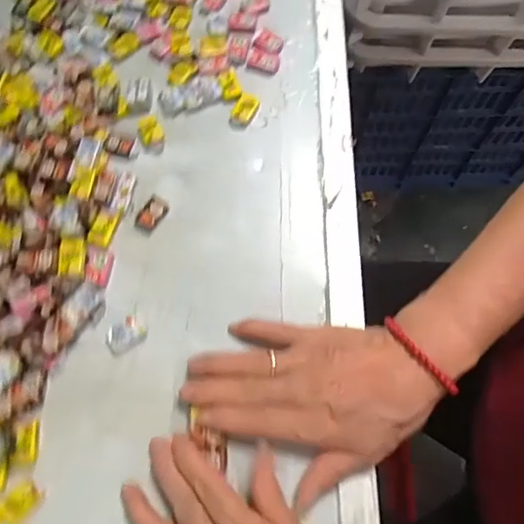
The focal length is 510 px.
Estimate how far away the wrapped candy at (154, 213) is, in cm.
39.7
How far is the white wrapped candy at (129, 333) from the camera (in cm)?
36.6
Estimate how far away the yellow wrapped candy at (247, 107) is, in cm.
42.8
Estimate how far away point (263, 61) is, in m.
0.441
